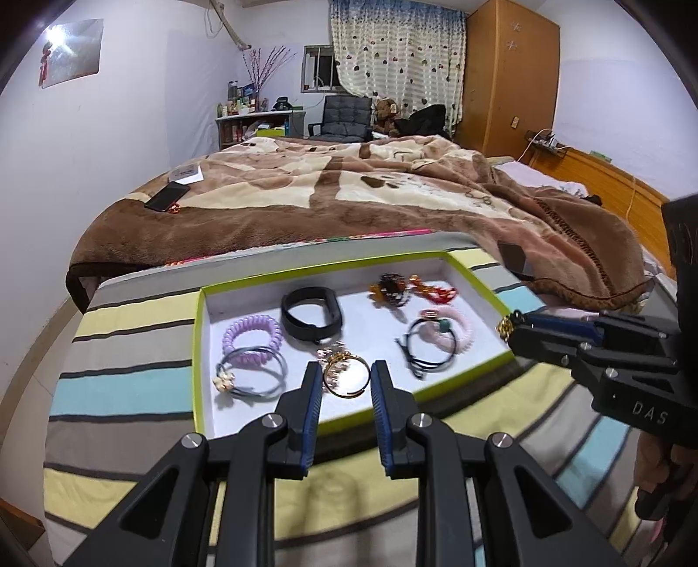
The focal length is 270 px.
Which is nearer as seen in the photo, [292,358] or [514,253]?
[292,358]

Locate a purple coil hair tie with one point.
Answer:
(252,334)

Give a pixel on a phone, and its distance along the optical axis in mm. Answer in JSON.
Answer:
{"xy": [167, 196], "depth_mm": 612}

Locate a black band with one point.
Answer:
(310, 319)

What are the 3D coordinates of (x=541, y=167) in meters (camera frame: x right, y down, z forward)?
(1.363, -0.922, 1.322)

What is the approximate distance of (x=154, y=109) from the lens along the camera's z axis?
1.07 meters

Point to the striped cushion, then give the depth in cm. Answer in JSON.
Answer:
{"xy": [130, 384], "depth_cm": 17.0}

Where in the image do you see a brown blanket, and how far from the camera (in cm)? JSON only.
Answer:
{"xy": [349, 192], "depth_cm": 72.2}

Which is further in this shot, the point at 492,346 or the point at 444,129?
the point at 444,129

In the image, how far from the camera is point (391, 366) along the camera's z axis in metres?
0.21

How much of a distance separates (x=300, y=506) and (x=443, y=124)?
2674mm

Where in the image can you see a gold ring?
(346, 375)

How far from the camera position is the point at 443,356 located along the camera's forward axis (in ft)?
0.73

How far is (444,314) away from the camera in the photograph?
0.26 metres

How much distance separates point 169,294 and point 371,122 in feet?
7.93

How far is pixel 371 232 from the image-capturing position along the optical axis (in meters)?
0.57

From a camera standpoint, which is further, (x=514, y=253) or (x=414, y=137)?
(x=414, y=137)

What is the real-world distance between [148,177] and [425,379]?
6.331 feet

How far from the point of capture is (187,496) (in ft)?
0.14

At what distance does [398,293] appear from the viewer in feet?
0.86

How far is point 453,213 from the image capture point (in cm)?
65.3

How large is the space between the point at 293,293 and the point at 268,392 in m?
0.10

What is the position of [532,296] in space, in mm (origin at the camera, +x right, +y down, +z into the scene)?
(254, -4, 301)
